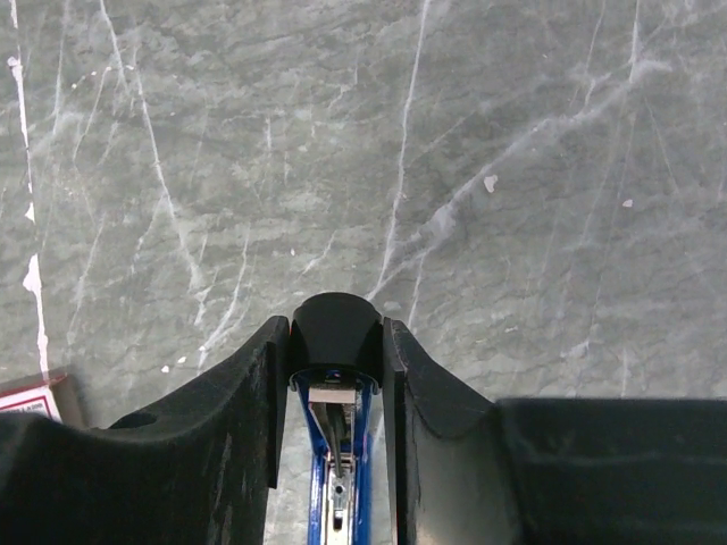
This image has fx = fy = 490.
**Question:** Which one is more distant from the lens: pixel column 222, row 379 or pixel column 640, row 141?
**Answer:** pixel column 640, row 141

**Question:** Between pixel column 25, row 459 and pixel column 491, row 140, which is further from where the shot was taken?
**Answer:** pixel column 491, row 140

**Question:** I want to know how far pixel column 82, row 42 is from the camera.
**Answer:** 0.273m

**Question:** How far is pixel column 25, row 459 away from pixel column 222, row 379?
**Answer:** 0.063m

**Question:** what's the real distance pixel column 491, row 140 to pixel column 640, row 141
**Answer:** 0.082m

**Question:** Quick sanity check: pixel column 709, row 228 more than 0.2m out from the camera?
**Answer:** yep

